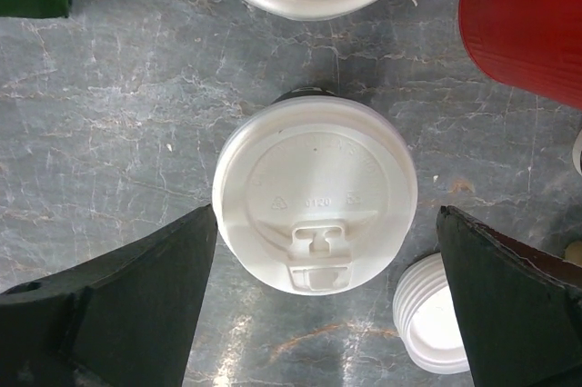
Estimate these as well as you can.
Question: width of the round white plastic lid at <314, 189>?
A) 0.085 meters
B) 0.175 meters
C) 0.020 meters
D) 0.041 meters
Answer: A)

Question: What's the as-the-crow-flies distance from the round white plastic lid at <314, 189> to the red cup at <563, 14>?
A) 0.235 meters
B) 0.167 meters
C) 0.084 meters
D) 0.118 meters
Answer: D)

